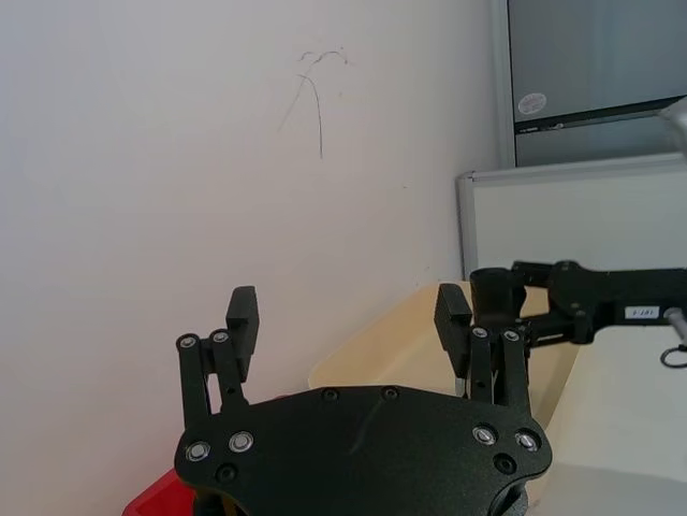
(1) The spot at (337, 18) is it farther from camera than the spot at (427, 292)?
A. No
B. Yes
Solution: A
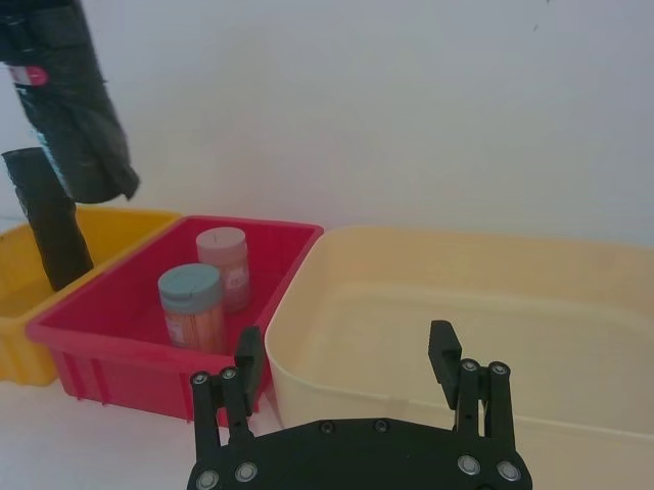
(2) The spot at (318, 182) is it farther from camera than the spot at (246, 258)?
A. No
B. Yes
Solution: B
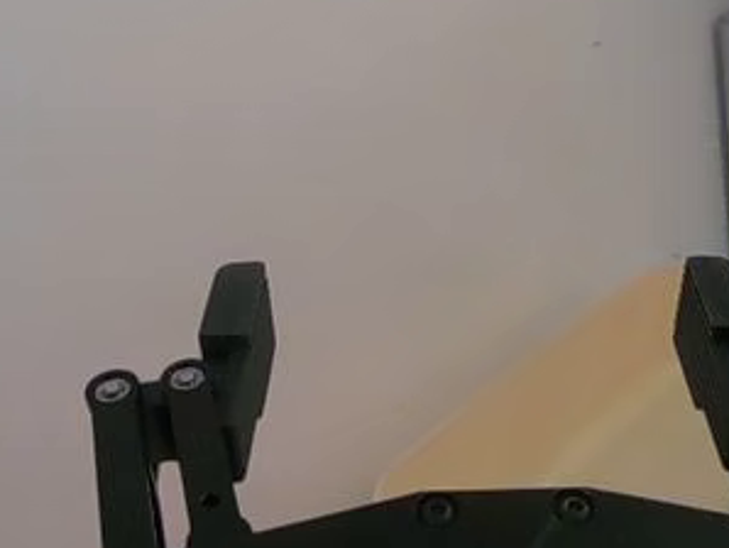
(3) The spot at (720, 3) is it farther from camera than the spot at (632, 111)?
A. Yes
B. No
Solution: A
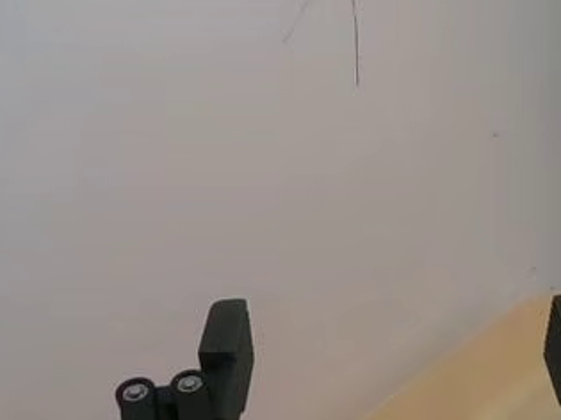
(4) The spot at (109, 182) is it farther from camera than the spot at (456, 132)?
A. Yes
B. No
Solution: B
